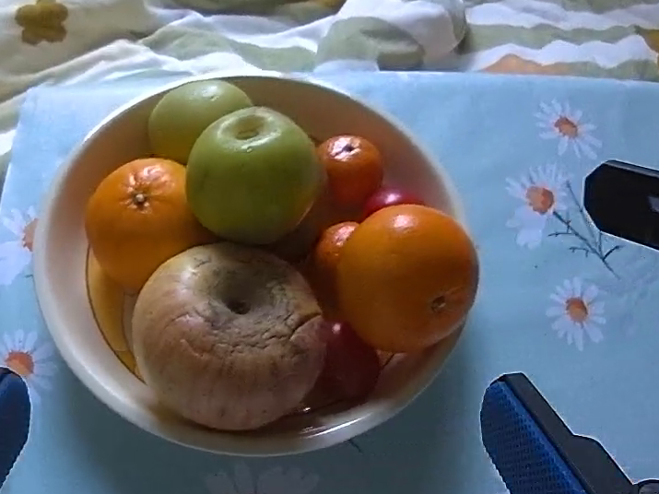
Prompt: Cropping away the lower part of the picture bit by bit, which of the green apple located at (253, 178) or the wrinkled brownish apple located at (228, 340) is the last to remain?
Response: The green apple

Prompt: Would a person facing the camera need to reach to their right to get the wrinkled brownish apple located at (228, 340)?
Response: Yes

